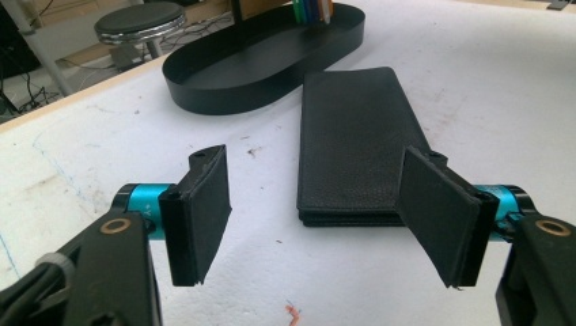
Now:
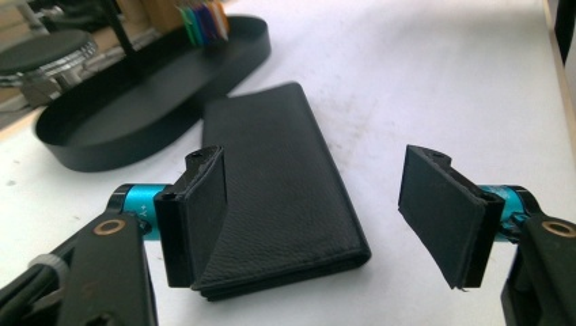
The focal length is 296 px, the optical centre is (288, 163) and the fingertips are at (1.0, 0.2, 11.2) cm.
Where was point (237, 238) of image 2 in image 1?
[336, 181]
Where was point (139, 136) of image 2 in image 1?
[239, 92]
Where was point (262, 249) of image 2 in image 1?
[359, 192]
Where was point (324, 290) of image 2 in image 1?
[406, 236]
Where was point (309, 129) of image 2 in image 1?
[401, 110]
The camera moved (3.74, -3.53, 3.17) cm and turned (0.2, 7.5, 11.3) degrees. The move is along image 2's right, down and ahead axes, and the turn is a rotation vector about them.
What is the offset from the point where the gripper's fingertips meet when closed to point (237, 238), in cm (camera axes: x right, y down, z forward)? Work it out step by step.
Match in image 1: (336, 181)
Lens distortion: small
Corrected for the turn = (336, 181) rotated by (-0.2, -7.5, -11.3) degrees = (300, 176)
Parallax in x = 300 - 237 = 63 px
Pixels from centre = 300 - 288 = 12 px
Depth = (focal length * move right - pixels from centre * move ahead) / parallax = (296 * 3.74 - 12 * 3.17) / 63 = (1107.04 - 38.04) / 63 = 1069 / 63 = 17.0 cm
Right of the camera = (x - centre x) * depth / focal length = (237 - 288) * 17.0 / 296 = -2.9 cm
Down from the camera = (y - centre y) * depth / focal length = (238 - 163) * 17.0 / 296 = 4.3 cm
Offset = (right, down, depth) - fingertips = (-2.9, 4.3, 17.0) - (1.0, 0.2, 11.2) = (-3.9, 4.1, 5.8) cm
Is that point where the fingertips would close? no
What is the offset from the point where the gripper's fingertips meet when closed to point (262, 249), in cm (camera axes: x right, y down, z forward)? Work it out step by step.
Match in image 1: (359, 192)
Lens distortion: small
Corrected for the turn = (359, 192) rotated by (-0.2, -7.5, -11.3) degrees = (324, 182)
Parallax in y = 182 - 249 = -67 px
Pixels from centre = 182 - 163 = 19 px
Depth = (focal length * move down - pixels from centre * move ahead) / parallax = (296 * (-3.53) - 19 * 3.17) / (-67) = (-1044.88 - 60.23) / (-67) = -1105.11 / (-67) = 16.5 cm
Right of the camera = (x - centre x) * depth / focal length = (262 - 288) * 16.5 / 296 = -1.4 cm
Down from the camera = (y - centre y) * depth / focal length = (249 - 163) * 16.5 / 296 = 4.8 cm
Offset = (right, down, depth) - fingertips = (-1.4, 4.8, 16.5) - (1.0, 0.2, 11.2) = (-2.4, 4.6, 5.3) cm
Is that point where the fingertips would close? no
